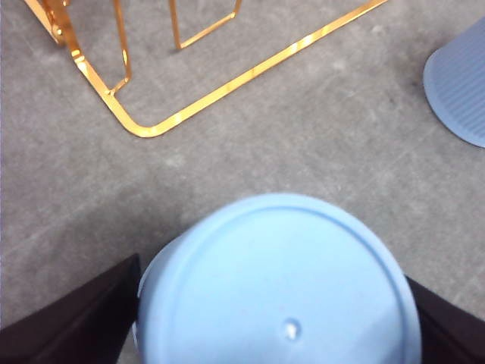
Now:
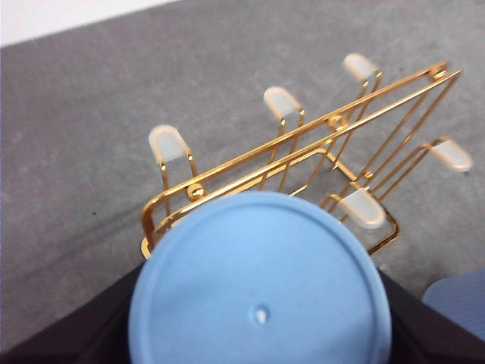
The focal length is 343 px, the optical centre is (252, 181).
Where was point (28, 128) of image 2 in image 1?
out of view
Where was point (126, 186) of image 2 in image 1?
out of view
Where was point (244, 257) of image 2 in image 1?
moved
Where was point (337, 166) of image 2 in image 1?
out of view
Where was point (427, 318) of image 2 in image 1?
on the gripper
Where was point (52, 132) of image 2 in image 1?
out of view
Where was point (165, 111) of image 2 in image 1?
out of view
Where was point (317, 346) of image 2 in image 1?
moved
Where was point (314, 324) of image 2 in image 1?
moved
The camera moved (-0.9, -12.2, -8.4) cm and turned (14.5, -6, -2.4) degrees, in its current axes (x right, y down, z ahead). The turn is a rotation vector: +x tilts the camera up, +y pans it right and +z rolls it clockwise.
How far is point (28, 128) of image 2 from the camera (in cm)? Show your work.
Match in image 1: out of view, so can't triangulate
Estimated depth ≈ 38.1 cm
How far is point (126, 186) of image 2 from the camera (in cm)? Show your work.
Match in image 1: out of view, so can't triangulate
Estimated depth ≈ 35.5 cm
